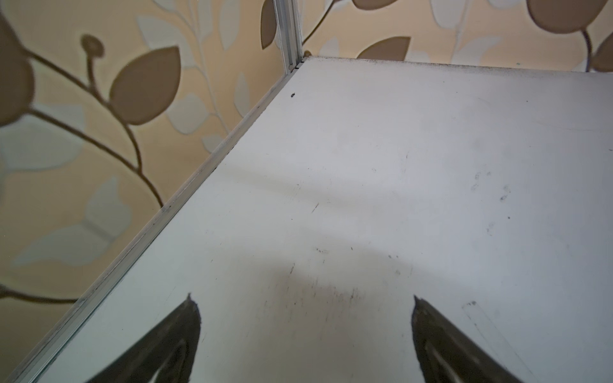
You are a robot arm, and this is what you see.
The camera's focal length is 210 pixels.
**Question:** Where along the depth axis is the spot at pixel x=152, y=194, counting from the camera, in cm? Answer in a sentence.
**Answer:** The depth of the spot at pixel x=152, y=194 is 28.9 centimetres.

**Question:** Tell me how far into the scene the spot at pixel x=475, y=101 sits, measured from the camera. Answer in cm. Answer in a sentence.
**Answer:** Looking through the camera, the spot at pixel x=475, y=101 is about 30.5 centimetres away.

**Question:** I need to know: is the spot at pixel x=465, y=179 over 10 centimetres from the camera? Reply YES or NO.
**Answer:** YES

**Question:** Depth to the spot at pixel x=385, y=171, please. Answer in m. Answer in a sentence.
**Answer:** Measured from the camera, the spot at pixel x=385, y=171 is 0.244 metres away.

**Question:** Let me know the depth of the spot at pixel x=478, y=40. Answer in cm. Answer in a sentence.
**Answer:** Relative to the camera, the spot at pixel x=478, y=40 sits at a depth of 36.7 centimetres.

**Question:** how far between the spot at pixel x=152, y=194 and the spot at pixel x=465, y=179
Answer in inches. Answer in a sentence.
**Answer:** The spot at pixel x=152, y=194 and the spot at pixel x=465, y=179 sit about 15.0 inches from each other.

